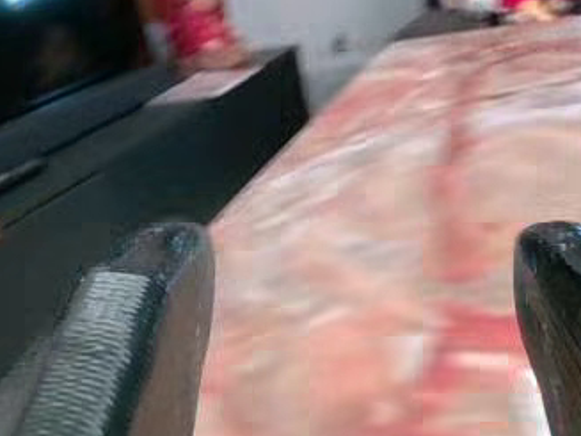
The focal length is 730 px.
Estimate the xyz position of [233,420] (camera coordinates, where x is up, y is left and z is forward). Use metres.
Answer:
(-0.075, 0.021, 0.274)

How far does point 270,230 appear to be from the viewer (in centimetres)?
44.6

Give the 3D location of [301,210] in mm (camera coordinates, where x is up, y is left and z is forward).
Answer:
(5, -7, 466)

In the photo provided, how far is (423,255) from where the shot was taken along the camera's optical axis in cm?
37.0

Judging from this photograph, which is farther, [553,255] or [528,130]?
[528,130]

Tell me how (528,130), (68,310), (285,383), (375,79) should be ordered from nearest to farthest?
(68,310), (285,383), (528,130), (375,79)

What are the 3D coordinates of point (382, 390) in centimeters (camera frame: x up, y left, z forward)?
(-6.4, -3.4, 27.2)

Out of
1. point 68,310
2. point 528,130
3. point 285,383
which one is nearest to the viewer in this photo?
point 68,310

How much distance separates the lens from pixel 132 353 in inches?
2.52

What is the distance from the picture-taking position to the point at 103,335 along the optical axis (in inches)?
2.58

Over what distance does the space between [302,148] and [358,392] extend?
0.345 meters

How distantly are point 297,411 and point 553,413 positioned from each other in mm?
190

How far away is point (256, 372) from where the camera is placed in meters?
0.302

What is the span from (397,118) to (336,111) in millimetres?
81

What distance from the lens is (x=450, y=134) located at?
550mm

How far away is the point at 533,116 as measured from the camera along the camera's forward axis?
1.807ft

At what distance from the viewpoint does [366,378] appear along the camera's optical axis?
281 mm

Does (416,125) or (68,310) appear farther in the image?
(416,125)

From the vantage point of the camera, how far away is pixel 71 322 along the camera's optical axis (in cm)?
6.7

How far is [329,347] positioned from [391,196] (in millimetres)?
170

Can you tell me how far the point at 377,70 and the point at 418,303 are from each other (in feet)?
1.794

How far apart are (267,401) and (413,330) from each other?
69 millimetres
